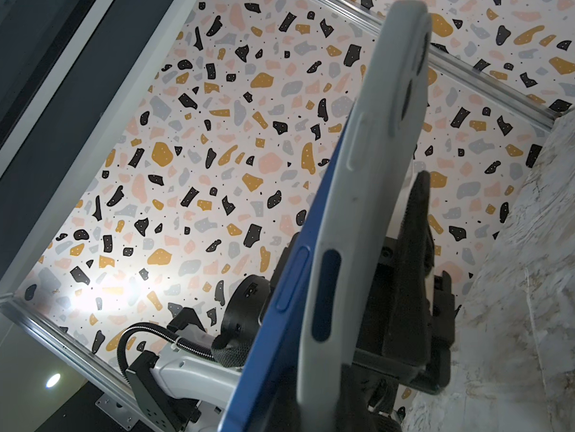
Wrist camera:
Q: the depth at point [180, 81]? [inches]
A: 35.1 inches
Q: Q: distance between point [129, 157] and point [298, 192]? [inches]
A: 18.4 inches
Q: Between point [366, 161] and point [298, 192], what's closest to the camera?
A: Point [366, 161]
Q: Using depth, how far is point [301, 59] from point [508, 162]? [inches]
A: 22.4 inches
